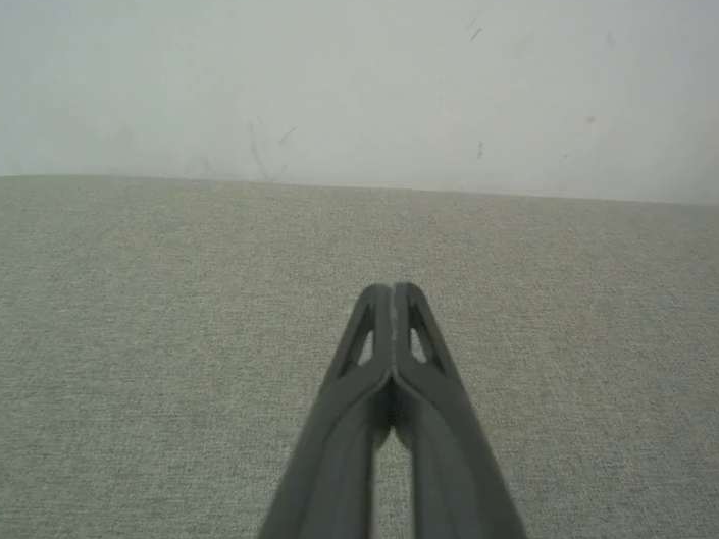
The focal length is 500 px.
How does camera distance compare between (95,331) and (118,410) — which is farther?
(95,331)

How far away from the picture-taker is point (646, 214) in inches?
16.75

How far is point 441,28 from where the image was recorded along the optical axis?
1.640 feet

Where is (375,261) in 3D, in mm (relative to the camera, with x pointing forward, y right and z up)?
(347, 11, 6)

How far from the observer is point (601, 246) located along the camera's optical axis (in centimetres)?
37.2

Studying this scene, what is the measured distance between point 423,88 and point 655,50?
0.258m

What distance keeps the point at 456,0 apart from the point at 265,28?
0.643 feet

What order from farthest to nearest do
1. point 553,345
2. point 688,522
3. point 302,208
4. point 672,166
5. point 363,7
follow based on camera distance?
point 672,166
point 363,7
point 302,208
point 553,345
point 688,522

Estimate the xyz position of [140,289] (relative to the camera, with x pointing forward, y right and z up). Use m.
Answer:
(0.319, -0.131, -0.011)

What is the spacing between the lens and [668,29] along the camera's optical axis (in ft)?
1.606

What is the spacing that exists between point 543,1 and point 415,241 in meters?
0.311

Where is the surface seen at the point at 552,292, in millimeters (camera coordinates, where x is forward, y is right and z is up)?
(320, 124, -15)

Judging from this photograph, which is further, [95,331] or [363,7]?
[363,7]

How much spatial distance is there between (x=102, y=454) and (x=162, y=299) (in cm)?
10.2

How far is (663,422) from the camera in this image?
24.3 cm

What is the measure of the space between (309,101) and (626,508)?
1.568 ft

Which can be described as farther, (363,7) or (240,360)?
(363,7)

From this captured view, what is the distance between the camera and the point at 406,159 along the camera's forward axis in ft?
1.947

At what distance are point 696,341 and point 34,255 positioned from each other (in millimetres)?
423

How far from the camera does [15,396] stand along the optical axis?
25.6 cm

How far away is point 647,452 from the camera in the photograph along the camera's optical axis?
0.231m

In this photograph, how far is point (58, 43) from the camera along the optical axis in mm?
526

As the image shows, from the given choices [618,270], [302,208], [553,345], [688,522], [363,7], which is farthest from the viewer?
[363,7]
